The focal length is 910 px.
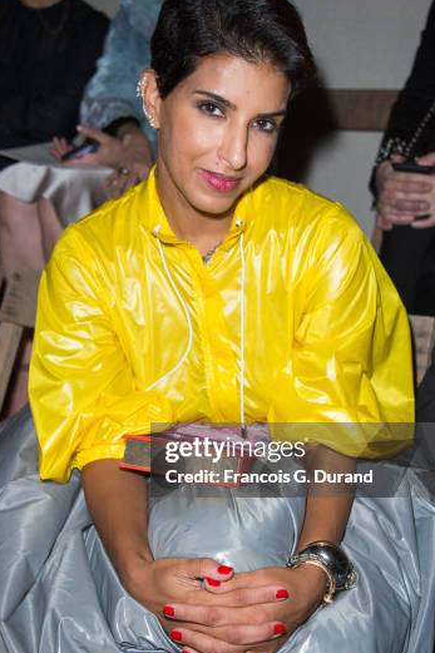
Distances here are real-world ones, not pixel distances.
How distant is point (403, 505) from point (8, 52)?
172 centimetres

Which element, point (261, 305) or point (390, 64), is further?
point (390, 64)

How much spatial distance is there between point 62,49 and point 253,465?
152cm

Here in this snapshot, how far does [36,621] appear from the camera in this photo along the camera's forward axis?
3.45 feet

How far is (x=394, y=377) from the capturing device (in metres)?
1.21

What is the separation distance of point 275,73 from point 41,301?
1.38 feet

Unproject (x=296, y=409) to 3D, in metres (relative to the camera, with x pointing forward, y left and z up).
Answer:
(1.12, -0.10, -0.10)

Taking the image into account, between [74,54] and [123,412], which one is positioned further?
[74,54]

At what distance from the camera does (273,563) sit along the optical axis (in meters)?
1.03

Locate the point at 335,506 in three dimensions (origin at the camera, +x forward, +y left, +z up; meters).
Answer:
(1.07, -0.14, -0.21)

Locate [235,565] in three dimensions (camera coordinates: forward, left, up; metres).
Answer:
(1.01, -0.02, -0.27)

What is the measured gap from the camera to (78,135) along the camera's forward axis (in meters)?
2.40

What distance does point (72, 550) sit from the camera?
1.13 meters

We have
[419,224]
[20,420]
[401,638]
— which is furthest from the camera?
[419,224]

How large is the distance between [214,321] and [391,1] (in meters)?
1.41

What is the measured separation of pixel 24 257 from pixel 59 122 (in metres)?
0.37

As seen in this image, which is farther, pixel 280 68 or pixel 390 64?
pixel 390 64

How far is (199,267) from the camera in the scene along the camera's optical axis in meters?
1.19

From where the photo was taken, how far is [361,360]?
3.70ft

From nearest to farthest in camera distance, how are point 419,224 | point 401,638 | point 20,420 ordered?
point 401,638
point 20,420
point 419,224

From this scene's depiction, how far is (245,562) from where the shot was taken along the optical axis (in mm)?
1010

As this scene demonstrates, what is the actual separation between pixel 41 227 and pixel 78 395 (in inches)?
38.9

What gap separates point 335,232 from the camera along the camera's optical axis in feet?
3.75
